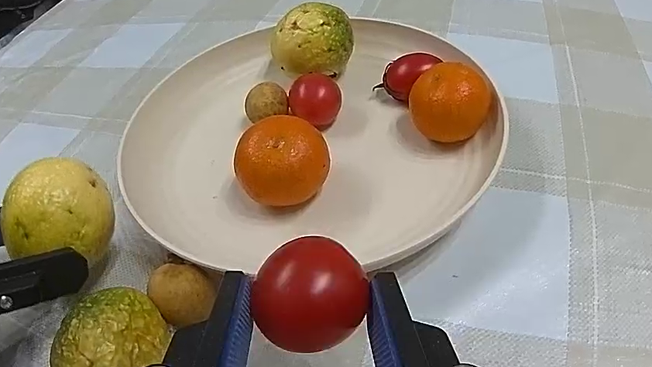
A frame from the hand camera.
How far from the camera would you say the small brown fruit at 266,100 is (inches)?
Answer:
9.8 in
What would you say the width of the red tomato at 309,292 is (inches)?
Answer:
1.2 in
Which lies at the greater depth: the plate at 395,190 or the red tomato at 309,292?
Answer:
the plate
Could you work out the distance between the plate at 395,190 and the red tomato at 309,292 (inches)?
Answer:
4.7 in
